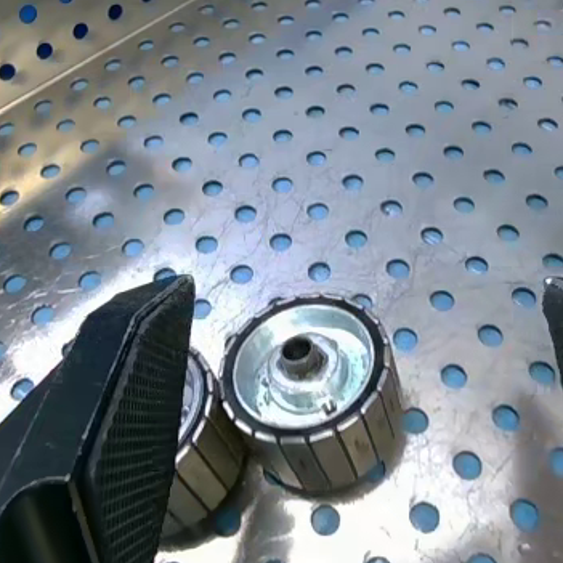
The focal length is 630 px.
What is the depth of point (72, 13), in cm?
22.5
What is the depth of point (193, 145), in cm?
21.0
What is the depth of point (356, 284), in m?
0.173
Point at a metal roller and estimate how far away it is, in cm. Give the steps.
Pixel: (308, 372)
Endpoints: (267, 312), (370, 472)
Size in pixels = sqrt((370 - 267)^2 + (472 - 312)^2) = 190 px
True size: about 4.1 cm
Distance = focal length * true size / size in pixels = 630 * 4.1 / 190 = 13.6 cm
